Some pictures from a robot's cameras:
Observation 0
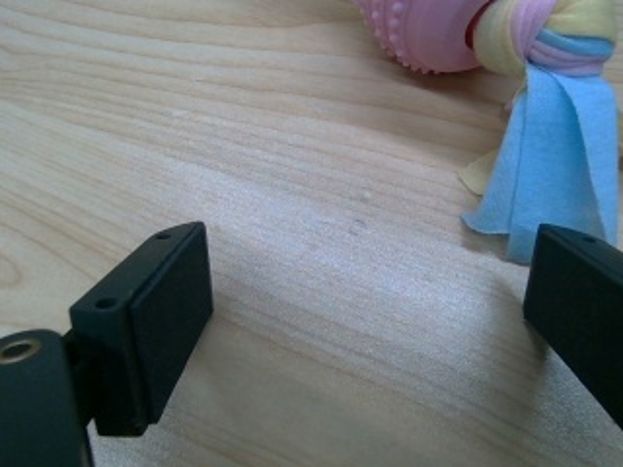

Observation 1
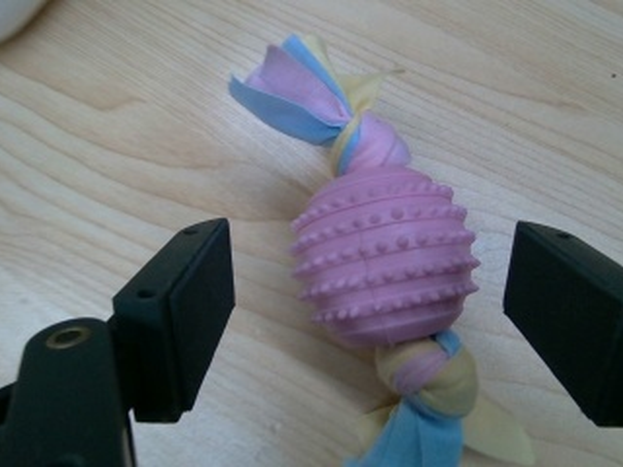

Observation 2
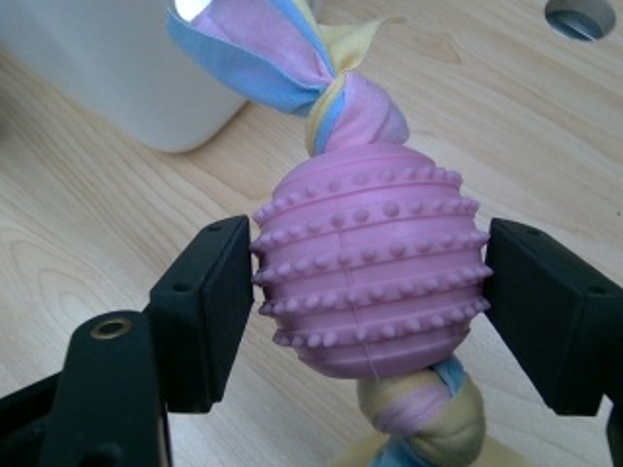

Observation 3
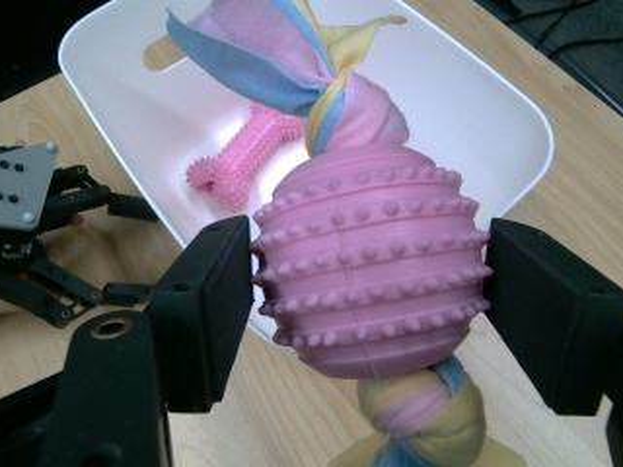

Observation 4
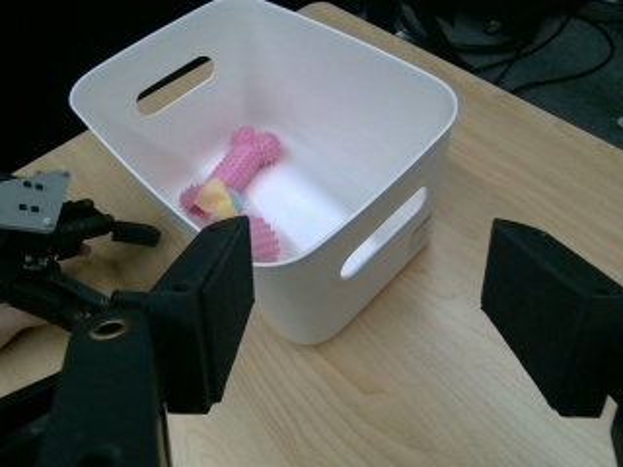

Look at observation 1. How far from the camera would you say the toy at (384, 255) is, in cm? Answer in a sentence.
The toy at (384, 255) sits about 10.6 cm away.

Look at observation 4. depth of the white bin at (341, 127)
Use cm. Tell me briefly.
About 39.4 cm.

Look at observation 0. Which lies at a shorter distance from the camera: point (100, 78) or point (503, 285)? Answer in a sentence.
Point (503, 285) is the nearer one.

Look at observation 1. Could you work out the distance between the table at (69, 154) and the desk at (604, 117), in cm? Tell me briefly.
22.4 cm

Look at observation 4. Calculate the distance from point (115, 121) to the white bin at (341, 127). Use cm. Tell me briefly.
Close to 19.8 cm.

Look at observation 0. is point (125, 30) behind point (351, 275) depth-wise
Yes.

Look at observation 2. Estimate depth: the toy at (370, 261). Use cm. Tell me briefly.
7.7 cm from the camera.

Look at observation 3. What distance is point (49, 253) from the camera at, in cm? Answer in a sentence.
That's 37.2 cm.

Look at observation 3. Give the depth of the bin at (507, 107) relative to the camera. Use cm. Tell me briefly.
Somewhere near 22.6 cm.

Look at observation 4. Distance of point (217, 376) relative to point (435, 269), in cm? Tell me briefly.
Somewhere around 30.9 cm.

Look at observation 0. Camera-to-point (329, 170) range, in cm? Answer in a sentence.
Point (329, 170) sits about 12.0 cm away.

